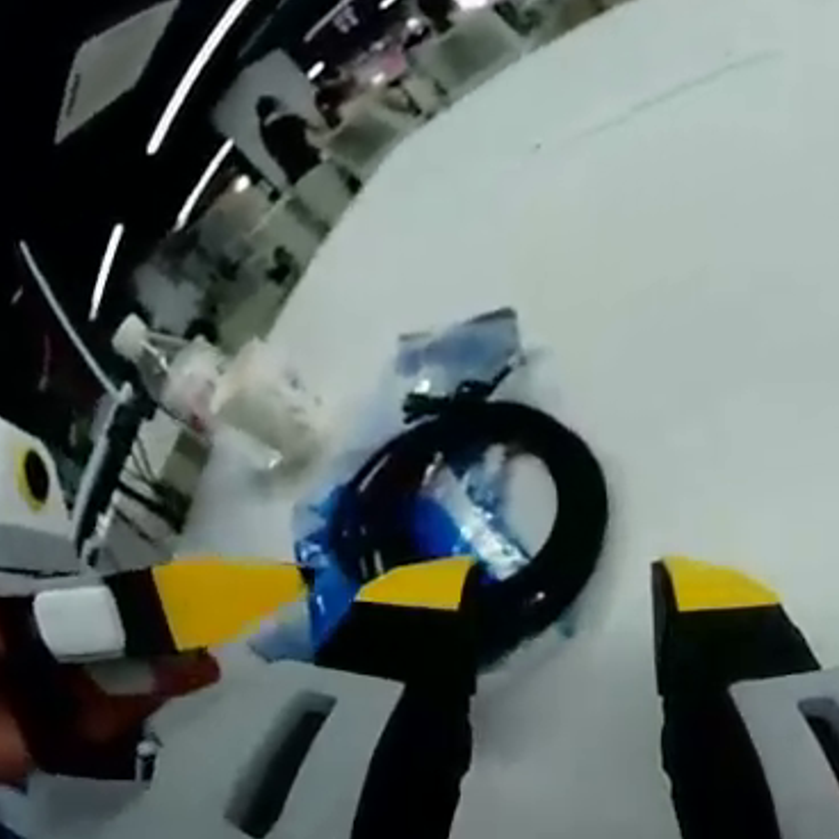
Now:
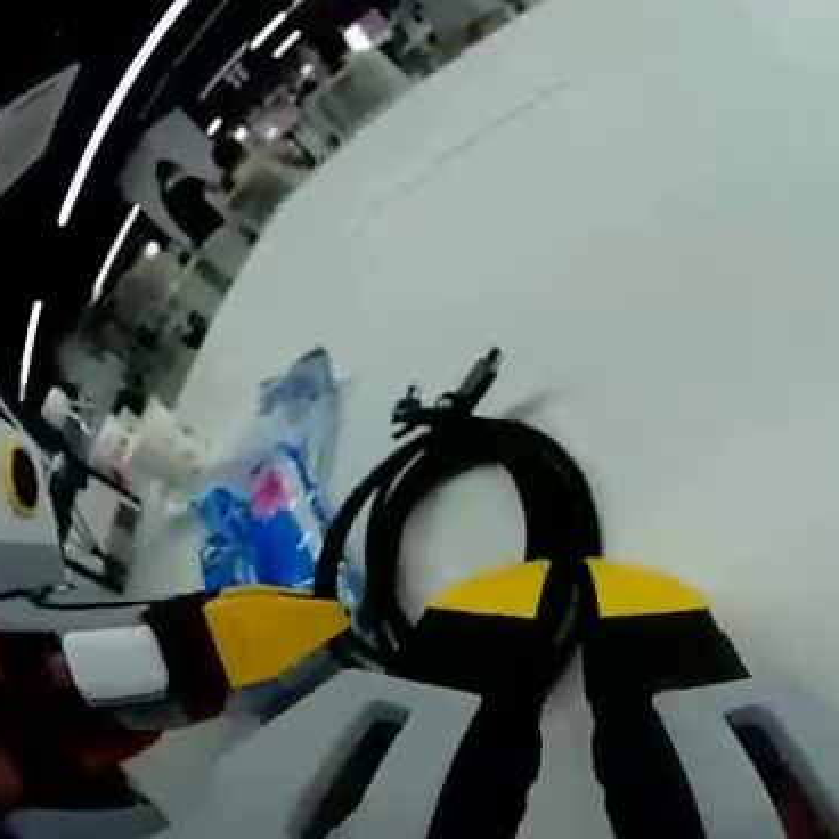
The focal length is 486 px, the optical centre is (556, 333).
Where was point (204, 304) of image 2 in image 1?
[294, 243]
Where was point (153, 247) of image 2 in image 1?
[244, 181]
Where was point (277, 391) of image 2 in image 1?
[428, 349]
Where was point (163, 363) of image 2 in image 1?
[241, 294]
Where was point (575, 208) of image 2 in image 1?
[837, 192]
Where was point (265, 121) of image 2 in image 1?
[372, 67]
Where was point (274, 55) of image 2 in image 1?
[383, 5]
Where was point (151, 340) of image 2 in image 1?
[232, 271]
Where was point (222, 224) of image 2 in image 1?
[318, 163]
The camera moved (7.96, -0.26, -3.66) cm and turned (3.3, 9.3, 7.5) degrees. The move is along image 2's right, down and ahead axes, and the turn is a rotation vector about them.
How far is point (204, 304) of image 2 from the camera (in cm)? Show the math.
Same point in image 1: (294, 243)
Lens distortion: too large to triangulate
Depth: about 317.8 cm
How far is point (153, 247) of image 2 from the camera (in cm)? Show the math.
Same point in image 1: (244, 181)
Lens distortion: too large to triangulate
Depth: about 335.0 cm
